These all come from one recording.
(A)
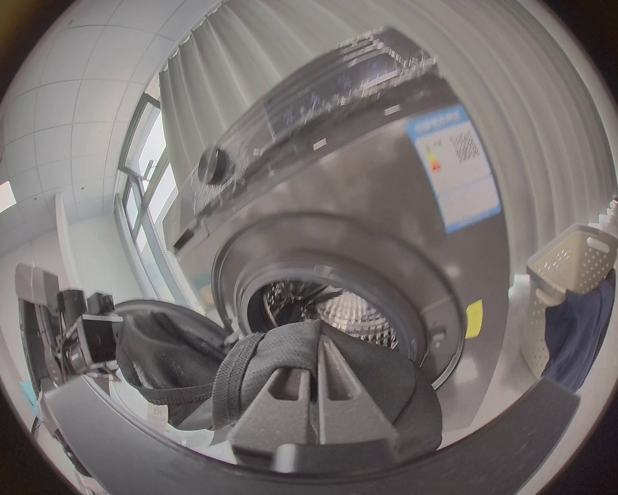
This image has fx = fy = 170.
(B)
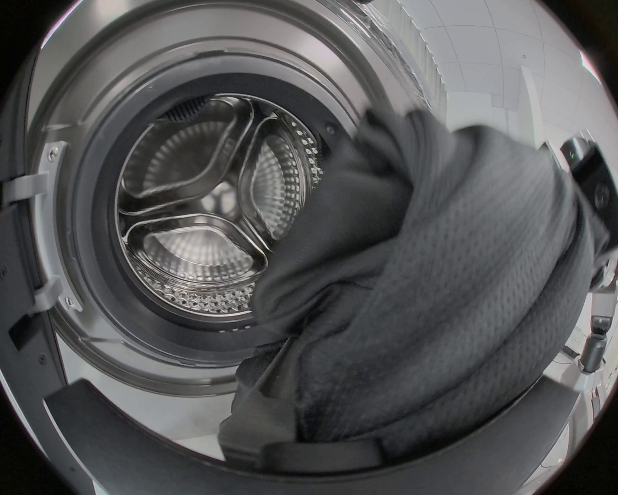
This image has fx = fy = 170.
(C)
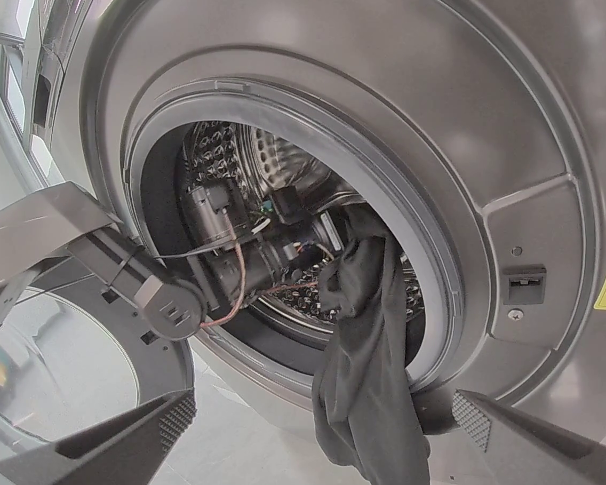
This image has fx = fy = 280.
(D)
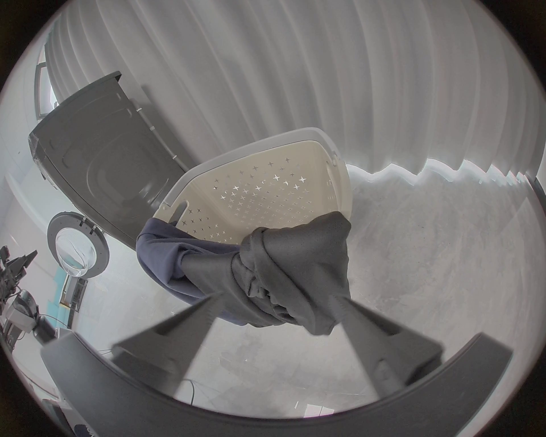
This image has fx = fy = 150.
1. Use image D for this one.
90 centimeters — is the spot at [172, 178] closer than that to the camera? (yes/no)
yes
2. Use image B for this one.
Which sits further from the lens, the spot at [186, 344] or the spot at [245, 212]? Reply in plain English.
Between the spot at [245, 212] and the spot at [186, 344], the one lying at greater depth is the spot at [245, 212].
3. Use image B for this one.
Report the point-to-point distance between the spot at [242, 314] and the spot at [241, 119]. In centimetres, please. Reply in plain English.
The actual distance between the spot at [242, 314] and the spot at [241, 119] is close to 42.2 centimeters.
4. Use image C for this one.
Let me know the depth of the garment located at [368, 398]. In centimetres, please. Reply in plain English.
From the lens, the garment located at [368, 398] is about 21.9 centimeters away.
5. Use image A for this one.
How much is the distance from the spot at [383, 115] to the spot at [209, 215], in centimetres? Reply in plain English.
The 3D distance between the spot at [383, 115] and the spot at [209, 215] comes to 26.4 centimeters.
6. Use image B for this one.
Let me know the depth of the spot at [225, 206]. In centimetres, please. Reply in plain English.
Looking through the camera, the spot at [225, 206] is about 36.6 centimeters away.
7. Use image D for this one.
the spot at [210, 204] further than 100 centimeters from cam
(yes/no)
no
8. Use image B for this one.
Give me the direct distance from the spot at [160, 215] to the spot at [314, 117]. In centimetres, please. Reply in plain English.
The distance of the spot at [160, 215] from the spot at [314, 117] is about 36.6 centimeters.
